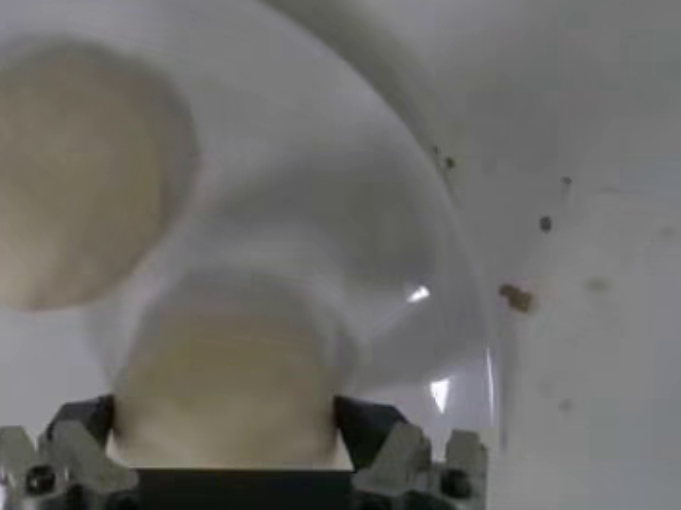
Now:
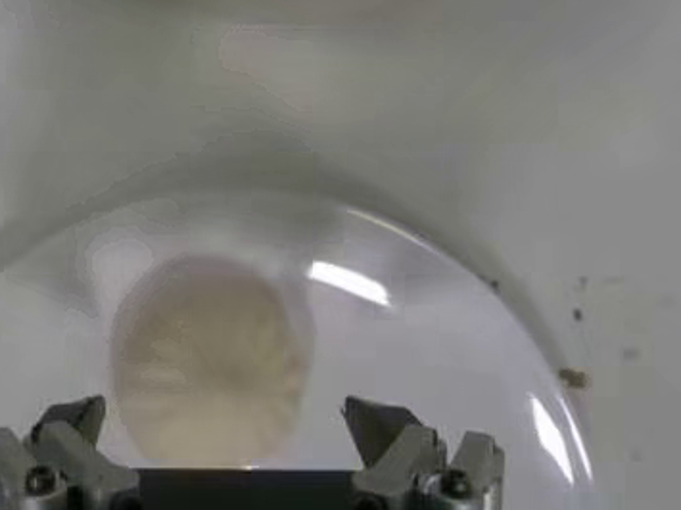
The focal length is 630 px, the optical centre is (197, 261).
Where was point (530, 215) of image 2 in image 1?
[521, 85]
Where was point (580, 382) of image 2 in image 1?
[523, 305]
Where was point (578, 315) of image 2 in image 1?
[546, 224]
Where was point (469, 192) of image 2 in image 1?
[448, 38]
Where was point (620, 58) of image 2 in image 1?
out of view
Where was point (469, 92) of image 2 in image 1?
out of view
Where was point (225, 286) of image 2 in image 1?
[98, 95]
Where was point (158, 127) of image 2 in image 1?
out of view
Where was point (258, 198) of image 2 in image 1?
out of view
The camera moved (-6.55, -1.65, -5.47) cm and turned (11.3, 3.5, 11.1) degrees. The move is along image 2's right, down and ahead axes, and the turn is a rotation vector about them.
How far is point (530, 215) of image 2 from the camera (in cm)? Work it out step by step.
In image 1: (521, 85)
Lens distortion: small
Corrected for the turn = (521, 85) rotated by (-11.3, -3.5, -11.1) degrees = (436, 165)
Parallax in x = 436 - 530 = -94 px
Pixels from centre = 436 - 197 = 239 px
Depth = (focal length * move right - pixels from centre * move ahead) / parallax = (630 * (-6.55) - 239 * (-5.47)) / (-94) = (-4126.5 - (-1307.33)) / (-94) = -2819.17 / (-94) = 30.0 cm
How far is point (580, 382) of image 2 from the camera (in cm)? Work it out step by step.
In image 1: (523, 305)
Lens distortion: small
Corrected for the turn = (523, 305) rotated by (-11.3, -3.5, -11.1) degrees = (497, 369)
Parallax in x = 497 - 580 = -83 px
Pixels from centre = 497 - 197 = 300 px
Depth = (focal length * move right - pixels from centre * move ahead) / parallax = (630 * (-6.55) - 300 * (-5.47)) / (-83) = (-4126.5 - (-1641)) / (-83) = -2485.5 / (-83) = 29.9 cm
